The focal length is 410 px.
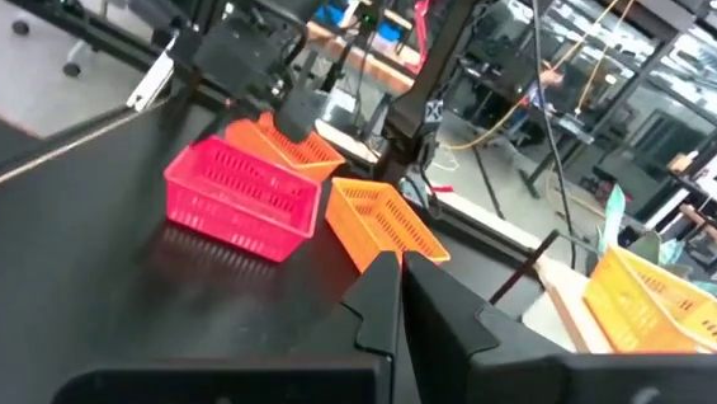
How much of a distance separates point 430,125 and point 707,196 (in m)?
3.553

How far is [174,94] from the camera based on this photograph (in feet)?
1.959

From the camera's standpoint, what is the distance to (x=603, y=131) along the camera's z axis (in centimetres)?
369.4

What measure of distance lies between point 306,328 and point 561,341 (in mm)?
339

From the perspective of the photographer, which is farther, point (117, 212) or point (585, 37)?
point (585, 37)

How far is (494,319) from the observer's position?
0.070 meters

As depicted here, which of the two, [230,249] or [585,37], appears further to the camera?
[585,37]

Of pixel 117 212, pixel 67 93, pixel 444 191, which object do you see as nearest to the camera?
pixel 117 212

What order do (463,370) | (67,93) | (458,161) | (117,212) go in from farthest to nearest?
(458,161) → (67,93) → (117,212) → (463,370)

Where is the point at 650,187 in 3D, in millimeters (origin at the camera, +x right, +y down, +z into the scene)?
(2606, -130, 3615)

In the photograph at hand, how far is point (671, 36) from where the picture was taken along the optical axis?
347.0 centimetres

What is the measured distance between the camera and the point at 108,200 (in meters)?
0.392

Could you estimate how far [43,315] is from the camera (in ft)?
0.941

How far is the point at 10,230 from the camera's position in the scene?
0.322 metres

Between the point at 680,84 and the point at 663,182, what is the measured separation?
88.3cm

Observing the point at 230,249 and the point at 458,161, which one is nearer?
the point at 230,249

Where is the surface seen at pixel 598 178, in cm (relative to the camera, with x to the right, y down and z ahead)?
(222.9, -21.8, 378.9)

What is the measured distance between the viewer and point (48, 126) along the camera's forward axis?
1573 millimetres

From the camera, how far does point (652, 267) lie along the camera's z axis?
38.7cm

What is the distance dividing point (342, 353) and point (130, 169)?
0.448 m

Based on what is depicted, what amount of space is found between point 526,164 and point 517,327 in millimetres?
3959

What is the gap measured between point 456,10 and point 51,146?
49.4 centimetres

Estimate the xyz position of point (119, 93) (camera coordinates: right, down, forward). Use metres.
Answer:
(-1.095, -0.499, 1.942)
